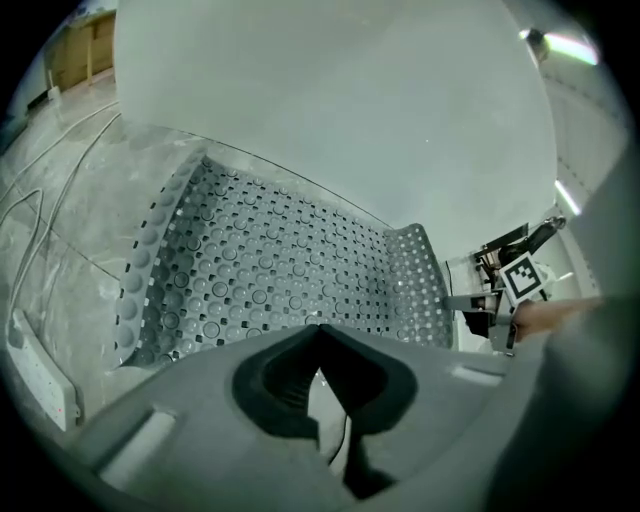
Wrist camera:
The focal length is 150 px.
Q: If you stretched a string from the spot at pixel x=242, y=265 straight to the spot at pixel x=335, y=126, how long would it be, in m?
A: 0.346 m
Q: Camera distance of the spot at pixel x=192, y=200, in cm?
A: 22.3 cm
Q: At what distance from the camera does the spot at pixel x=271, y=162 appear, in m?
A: 0.363 m
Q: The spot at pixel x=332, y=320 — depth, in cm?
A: 27.0 cm
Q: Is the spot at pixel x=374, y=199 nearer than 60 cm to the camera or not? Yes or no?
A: Yes
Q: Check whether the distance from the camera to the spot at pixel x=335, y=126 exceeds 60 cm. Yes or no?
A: No
